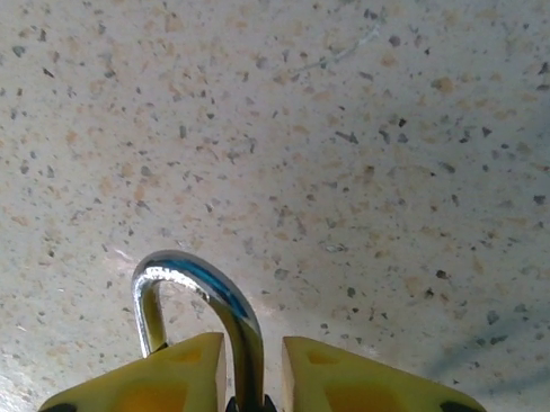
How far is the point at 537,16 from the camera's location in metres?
0.087

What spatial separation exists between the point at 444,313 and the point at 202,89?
3.11 inches

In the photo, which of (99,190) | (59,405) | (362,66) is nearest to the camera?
(59,405)

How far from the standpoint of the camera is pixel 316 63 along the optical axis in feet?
0.330

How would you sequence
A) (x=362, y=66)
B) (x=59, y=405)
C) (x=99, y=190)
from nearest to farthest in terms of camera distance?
1. (x=59, y=405)
2. (x=362, y=66)
3. (x=99, y=190)

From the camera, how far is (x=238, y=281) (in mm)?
117

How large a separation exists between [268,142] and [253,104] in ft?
0.033

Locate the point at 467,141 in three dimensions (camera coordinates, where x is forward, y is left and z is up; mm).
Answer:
(96, -41, 14)

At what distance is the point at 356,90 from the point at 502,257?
0.159 feet

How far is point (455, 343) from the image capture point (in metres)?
0.105

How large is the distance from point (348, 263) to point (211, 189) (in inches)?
1.55

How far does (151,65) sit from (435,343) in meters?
0.098

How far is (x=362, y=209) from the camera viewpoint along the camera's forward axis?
0.343 feet

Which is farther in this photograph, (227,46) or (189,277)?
(227,46)

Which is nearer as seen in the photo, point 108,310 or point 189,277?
point 189,277

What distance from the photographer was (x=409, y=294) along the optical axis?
0.347ft

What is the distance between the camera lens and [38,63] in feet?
0.395

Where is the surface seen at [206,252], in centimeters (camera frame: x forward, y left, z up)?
(11.8, 1.8, -1.2)

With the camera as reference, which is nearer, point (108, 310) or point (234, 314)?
point (234, 314)

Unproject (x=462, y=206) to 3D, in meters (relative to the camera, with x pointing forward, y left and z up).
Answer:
(0.099, -0.041, 0.000)

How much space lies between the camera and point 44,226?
13.2 cm

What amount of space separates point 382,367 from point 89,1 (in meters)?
0.112

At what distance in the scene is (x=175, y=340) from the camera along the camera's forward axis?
127mm
